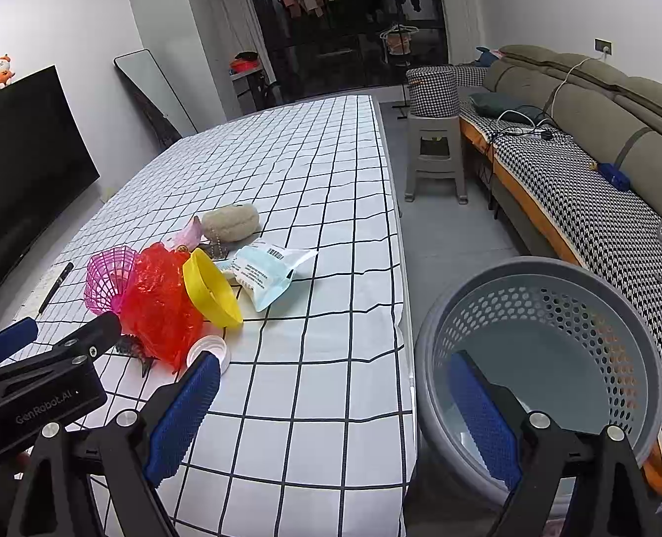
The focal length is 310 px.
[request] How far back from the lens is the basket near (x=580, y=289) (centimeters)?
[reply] 26 centimeters
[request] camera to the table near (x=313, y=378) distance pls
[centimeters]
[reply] 21 centimeters
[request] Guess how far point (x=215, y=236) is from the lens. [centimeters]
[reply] 34 centimeters
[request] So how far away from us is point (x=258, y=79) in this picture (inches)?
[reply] 115 inches
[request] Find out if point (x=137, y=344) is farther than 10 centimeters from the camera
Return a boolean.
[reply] true
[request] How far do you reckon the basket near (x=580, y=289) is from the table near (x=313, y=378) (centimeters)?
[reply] 30 centimeters
